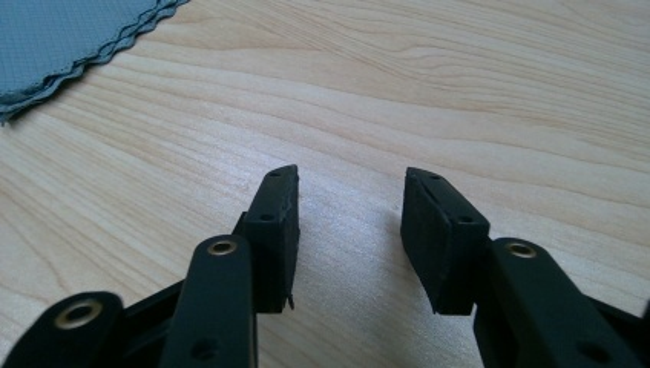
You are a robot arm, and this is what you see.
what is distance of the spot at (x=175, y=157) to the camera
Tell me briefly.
Roughly 12.4 cm.
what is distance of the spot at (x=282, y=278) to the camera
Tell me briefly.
Roughly 7.4 cm.
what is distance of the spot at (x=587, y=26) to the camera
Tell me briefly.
Roughly 16.8 cm.
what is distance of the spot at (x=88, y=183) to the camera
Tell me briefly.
Roughly 11.8 cm.
